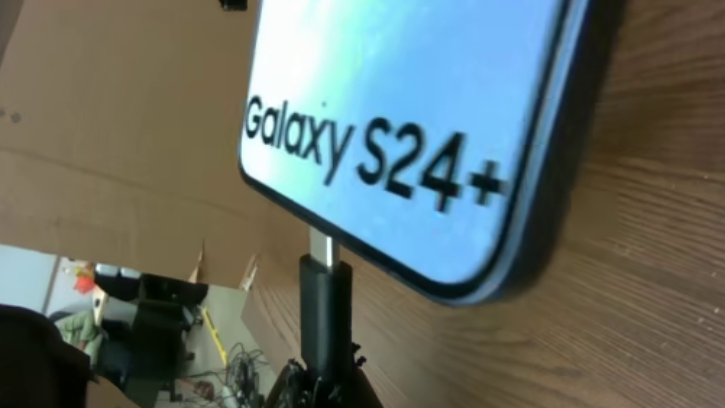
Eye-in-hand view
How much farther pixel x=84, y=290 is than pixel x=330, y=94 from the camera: 296 cm.
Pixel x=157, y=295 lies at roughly 320 cm from the camera.
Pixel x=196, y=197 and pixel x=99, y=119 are 20 cm apart.
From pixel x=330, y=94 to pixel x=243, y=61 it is 80 cm.
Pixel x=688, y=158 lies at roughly 34 cm from the camera.
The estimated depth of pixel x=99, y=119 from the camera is 70 cm.
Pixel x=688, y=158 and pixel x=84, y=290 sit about 347 cm from each other.
